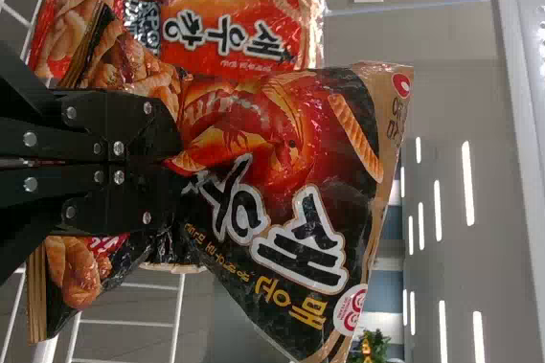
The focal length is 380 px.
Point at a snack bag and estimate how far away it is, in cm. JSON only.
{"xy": [228, 7], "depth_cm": 28.7}
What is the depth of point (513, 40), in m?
0.301
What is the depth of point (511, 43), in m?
0.300
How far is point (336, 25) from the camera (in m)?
1.487
